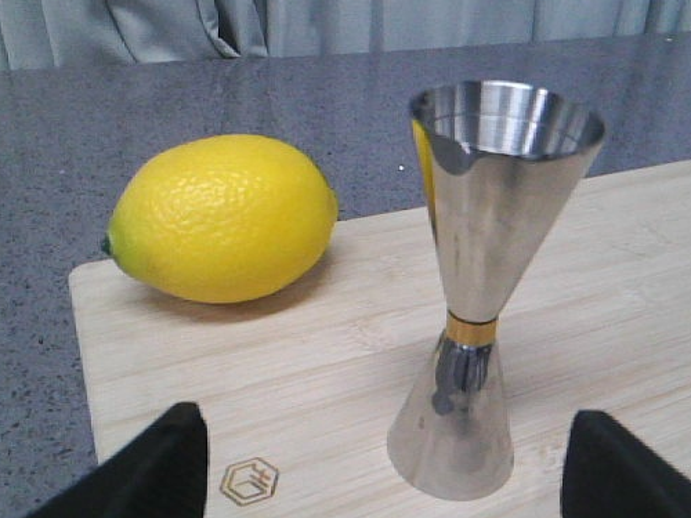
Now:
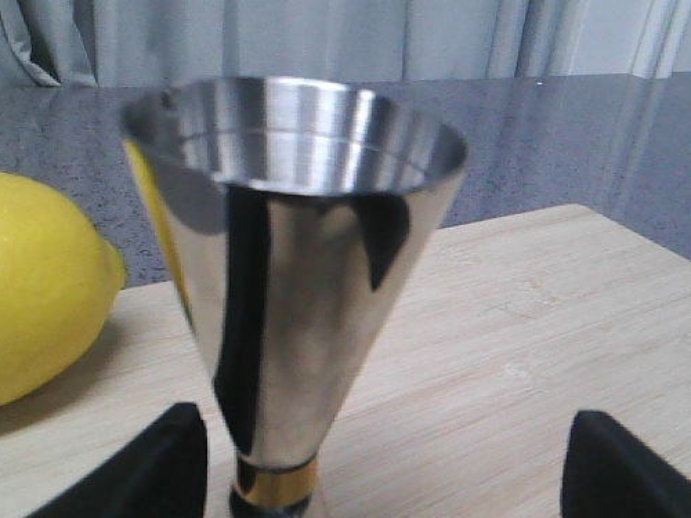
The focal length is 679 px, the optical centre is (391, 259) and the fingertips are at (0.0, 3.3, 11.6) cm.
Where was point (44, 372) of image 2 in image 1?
[292, 275]
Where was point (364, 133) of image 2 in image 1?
[539, 116]
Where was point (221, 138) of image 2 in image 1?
[456, 119]
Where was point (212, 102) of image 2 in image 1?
[453, 97]
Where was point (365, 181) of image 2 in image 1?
[538, 147]
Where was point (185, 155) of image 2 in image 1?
[436, 128]
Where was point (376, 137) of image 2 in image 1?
[547, 119]
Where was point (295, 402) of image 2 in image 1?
[492, 277]
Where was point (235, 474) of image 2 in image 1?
[445, 323]
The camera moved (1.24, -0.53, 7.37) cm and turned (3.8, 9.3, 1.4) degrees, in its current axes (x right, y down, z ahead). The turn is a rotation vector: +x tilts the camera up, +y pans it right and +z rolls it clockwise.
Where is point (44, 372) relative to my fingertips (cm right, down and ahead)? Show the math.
In image 1: (292, 275)
Lens distortion: small
With the camera's turn undone = (292, 275) rotated by (-3.8, -9.3, -1.4) degrees = (176, 326)
Parallax in x = 176 − 44 = 132 px
Pixels from centre = 176 − 391 = -215 px
Depth = (focal length × move right − pixels from centre × move ahead) / parallax = (679 × 1.24 − (-215) × 7.37) / 132 = (841.96 − (-1584.55)) / 132 = 2426.51 / 132 = 18.4 cm
Right of the camera ≈ -9.3 cm
Down from the camera ≈ 3.0 cm
From the fingertips = (right, down, depth) − fingertips = (-9.3, 3.0, 18.4) − (0.0, 3.3, 11.6) = (-9.3, -0.3, 6.8) cm
If I closed now, would that point be between the fingertips? no
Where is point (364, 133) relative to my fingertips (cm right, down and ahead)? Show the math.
In image 1: (539, 116)
Lens distortion: small
With the camera's turn undone = (539, 116) rotated by (-3.8, -9.3, -1.4) degrees = (423, 163)
Parallax in x = 423 − 364 = 59 px
Pixels from centre = 423 − 391 = 32 px
Depth = (focal length × move right − pixels from centre × move ahead) / parallax = (679 × 1.24 − 32 × 7.37) / 59 = (841.96 − 235.84) / 59 = 606.12 / 59 = 10.3 cm
Right of the camera = (x − centre x) × depth / focal length = (364 − 391) × 10.3 / 679 = -0.4 cm
Down from the camera = (y − centre y) × depth / focal length = (133 − 259) × 10.3 / 679 = -1.9 cm
From the fingertips = (right, down, depth) − fingertips = (-0.4, -1.9, 10.3) − (0.0, 3.3, 11.6) = (-0.4, -5.2, -1.3) cm
If I closed now, would that point be between the fingertips? no
